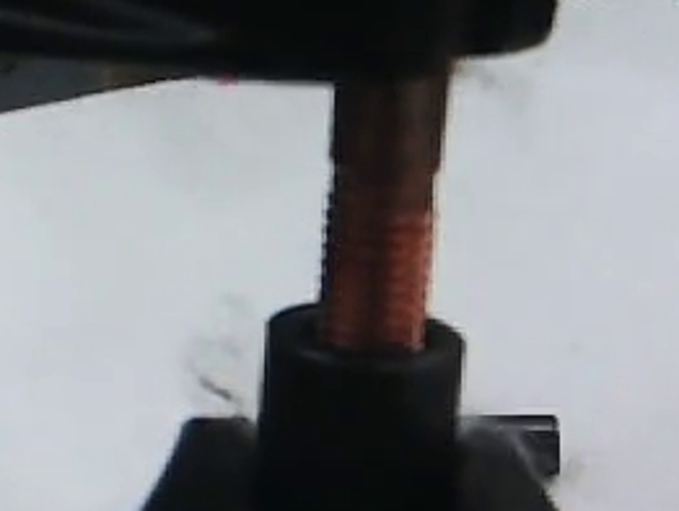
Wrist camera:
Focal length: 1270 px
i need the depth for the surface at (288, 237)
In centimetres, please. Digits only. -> 52.4
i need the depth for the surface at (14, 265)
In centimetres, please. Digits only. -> 51.7
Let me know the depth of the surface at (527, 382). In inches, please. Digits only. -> 16.8
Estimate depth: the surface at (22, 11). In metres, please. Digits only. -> 0.096
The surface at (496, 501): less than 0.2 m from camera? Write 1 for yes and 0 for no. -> 1
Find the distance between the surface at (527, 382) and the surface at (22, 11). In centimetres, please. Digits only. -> 34.8
